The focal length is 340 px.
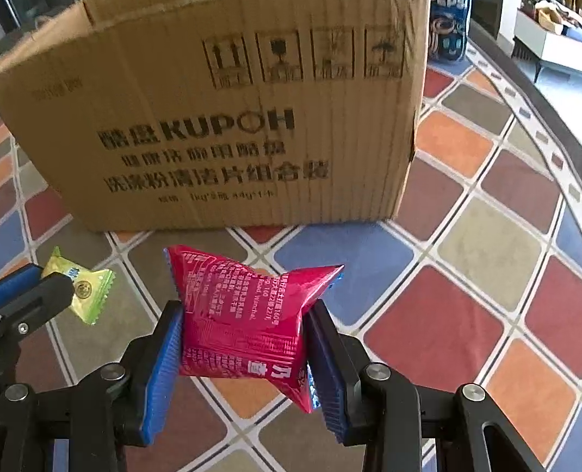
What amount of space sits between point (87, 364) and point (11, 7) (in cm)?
203.4

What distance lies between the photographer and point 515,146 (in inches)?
9.84

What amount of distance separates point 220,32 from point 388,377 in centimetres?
12.7

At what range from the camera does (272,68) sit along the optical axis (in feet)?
0.404

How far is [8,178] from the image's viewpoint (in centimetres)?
29.8

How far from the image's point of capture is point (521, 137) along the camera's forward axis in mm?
257

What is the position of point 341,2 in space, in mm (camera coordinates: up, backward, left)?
(83, -99, -21)

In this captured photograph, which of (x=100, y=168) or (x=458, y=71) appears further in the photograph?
(x=458, y=71)

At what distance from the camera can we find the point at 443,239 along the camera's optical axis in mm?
206

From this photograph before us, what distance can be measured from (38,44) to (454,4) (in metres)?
0.397

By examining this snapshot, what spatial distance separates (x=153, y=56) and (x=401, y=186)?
145 millimetres

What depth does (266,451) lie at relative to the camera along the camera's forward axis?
0.471ft

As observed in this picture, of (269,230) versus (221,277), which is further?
(269,230)

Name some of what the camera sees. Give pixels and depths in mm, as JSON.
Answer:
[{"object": "cardboard box", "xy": [217, 105], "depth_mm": 138}, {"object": "red snack pouch", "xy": [248, 322], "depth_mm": 101}, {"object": "checkered tablecloth", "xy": [483, 278], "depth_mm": 186}]

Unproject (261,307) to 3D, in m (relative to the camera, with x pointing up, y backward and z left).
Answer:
(-0.022, -0.104, 0.009)

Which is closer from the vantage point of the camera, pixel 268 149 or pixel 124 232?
pixel 268 149

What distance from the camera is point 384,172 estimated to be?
0.570 feet

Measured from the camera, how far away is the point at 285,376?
10.0cm
